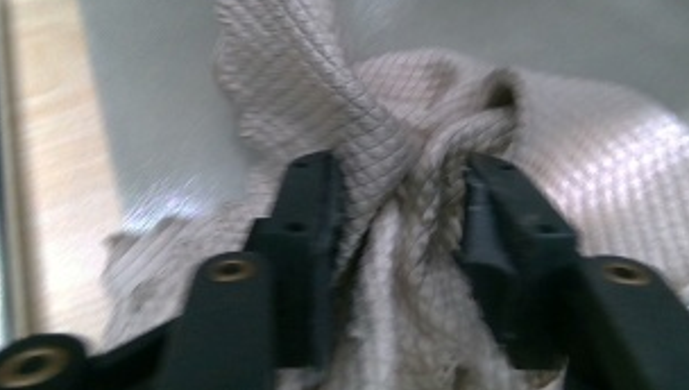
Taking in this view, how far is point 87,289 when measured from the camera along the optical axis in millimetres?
119

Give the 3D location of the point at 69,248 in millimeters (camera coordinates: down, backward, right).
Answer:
(13, -124, -68)

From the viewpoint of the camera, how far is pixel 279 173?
116 millimetres

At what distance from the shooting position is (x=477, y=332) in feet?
0.299

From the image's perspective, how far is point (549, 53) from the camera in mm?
160

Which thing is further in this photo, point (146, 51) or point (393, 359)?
point (146, 51)

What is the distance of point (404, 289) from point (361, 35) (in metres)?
0.097

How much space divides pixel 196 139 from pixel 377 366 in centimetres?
7.6

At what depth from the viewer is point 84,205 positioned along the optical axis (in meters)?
0.131

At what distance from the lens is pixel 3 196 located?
13.2 cm

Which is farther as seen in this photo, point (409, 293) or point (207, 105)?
point (207, 105)

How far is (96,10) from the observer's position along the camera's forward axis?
0.553 feet

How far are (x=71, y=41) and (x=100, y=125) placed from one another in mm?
40

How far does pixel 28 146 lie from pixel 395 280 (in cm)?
11.2

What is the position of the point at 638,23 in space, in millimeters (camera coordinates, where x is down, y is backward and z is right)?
(-61, -168, 104)

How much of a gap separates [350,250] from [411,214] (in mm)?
16

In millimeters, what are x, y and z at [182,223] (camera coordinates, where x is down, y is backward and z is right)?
(6, -106, -34)

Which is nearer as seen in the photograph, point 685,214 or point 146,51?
point 685,214

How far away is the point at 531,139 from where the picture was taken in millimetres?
123

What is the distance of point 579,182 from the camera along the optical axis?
11.4 centimetres
